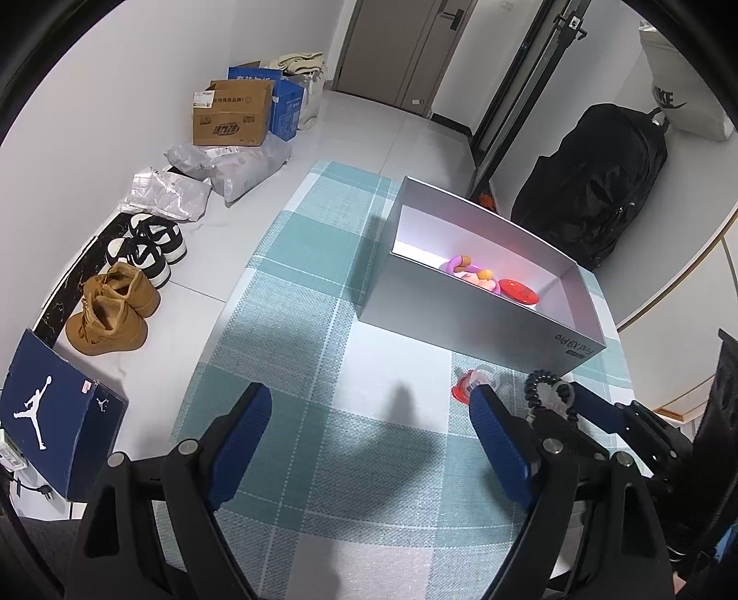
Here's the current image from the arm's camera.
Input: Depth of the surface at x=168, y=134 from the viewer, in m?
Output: 0.628 m.
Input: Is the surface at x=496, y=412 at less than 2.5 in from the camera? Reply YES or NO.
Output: NO.
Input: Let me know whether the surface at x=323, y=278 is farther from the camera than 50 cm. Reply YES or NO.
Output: NO.
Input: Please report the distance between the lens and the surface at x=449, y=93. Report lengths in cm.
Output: Roughly 170.3 cm.
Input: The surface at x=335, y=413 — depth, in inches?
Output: Around 5.9 in.
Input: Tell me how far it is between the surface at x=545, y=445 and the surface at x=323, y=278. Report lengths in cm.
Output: Close to 17.0 cm.
